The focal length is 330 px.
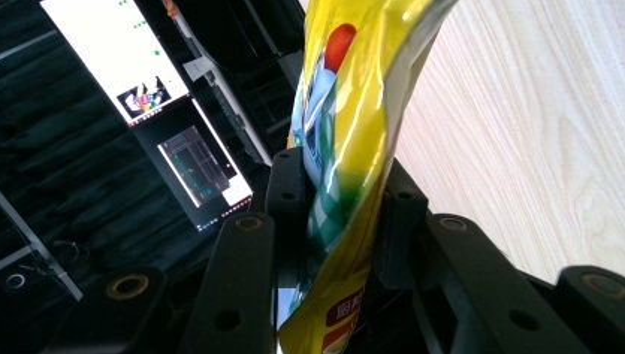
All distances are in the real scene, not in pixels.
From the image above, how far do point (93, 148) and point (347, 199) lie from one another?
2322 mm

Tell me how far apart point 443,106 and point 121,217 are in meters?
2.146

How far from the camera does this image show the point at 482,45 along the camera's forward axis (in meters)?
0.283

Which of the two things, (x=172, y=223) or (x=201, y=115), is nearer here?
(x=201, y=115)

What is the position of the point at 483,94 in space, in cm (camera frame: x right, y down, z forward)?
(16.5, -7.9, 31.3)

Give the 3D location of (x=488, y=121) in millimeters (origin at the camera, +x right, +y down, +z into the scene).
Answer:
(177, -56, 327)

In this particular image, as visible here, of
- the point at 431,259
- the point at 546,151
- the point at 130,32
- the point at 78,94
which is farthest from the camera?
the point at 78,94

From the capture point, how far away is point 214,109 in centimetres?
181.3

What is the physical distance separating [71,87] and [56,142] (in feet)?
1.129

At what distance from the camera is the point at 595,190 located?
0.870ft

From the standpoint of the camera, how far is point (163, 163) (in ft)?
5.643

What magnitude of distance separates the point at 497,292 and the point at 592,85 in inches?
9.73

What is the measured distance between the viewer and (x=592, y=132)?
0.241m

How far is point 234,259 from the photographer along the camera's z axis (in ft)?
0.214

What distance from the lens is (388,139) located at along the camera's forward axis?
0.230ft

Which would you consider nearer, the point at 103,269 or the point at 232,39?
the point at 232,39

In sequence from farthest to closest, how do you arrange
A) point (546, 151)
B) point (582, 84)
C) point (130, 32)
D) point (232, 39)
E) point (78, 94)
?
point (78, 94) → point (130, 32) → point (232, 39) → point (546, 151) → point (582, 84)

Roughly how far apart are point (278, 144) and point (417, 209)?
75.98 inches

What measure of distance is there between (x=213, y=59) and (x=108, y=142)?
1214 millimetres

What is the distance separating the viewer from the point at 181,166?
1.735m

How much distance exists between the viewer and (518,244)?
394 mm

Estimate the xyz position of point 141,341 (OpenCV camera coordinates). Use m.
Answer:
(-0.027, 0.026, 0.050)

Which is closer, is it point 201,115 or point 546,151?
point 546,151
